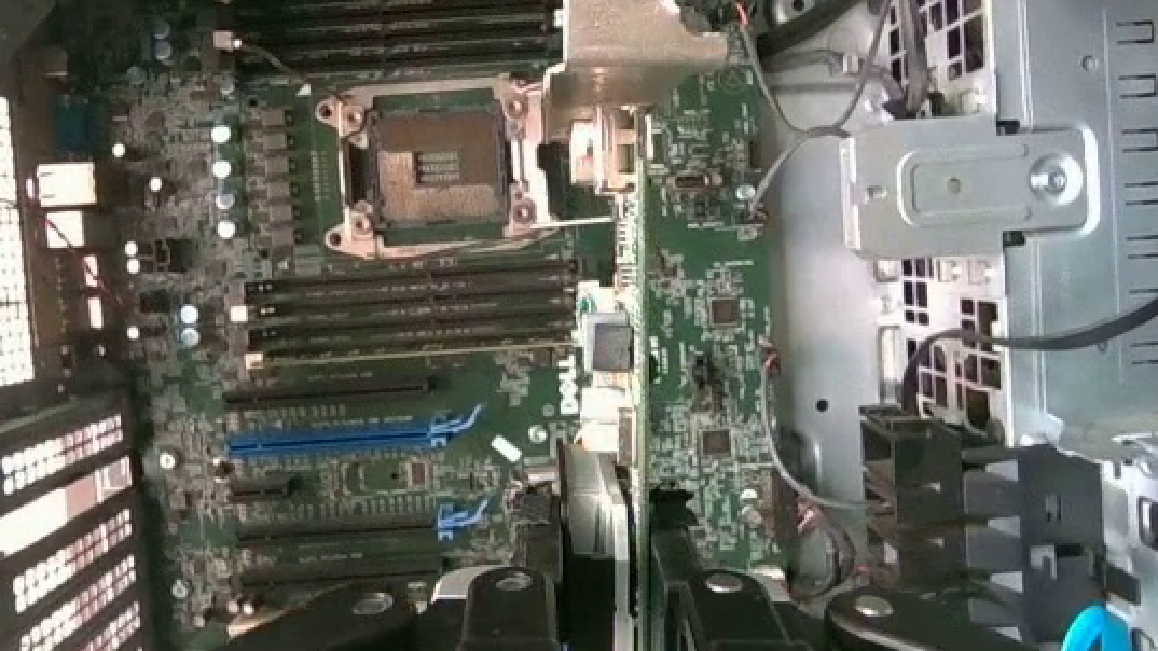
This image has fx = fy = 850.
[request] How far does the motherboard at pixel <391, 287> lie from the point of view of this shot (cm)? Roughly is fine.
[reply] ~37 centimetres
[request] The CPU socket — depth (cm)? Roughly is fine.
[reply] ~37 centimetres
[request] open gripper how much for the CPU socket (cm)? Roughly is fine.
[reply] ~9 centimetres
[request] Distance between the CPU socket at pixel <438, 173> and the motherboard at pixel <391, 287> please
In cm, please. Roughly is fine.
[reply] ~5 centimetres
